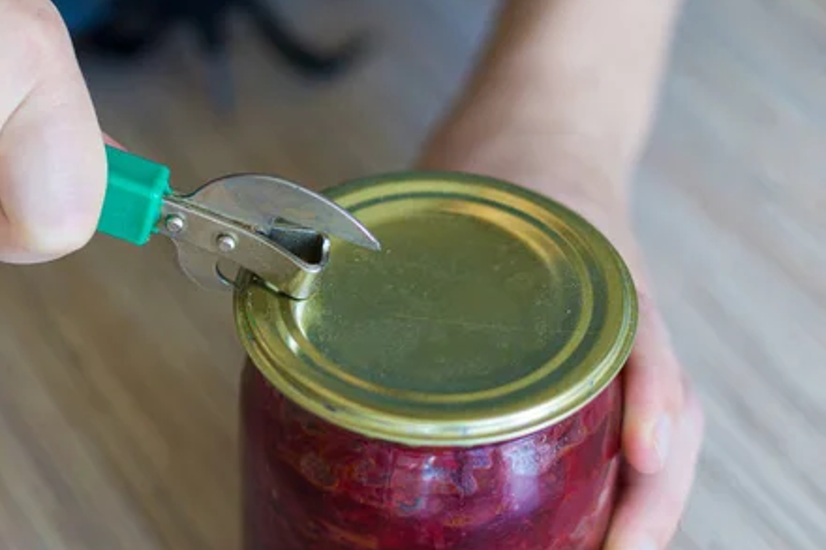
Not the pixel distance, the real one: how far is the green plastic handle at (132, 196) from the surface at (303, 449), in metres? About 0.067 m
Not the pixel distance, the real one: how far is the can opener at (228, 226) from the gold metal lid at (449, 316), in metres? About 0.053 m
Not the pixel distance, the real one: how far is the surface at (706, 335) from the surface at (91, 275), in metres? About 0.184 m
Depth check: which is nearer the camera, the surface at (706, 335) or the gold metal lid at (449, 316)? The gold metal lid at (449, 316)
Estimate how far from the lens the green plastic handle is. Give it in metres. About 0.411 m
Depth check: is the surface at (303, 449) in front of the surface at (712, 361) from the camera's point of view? Yes
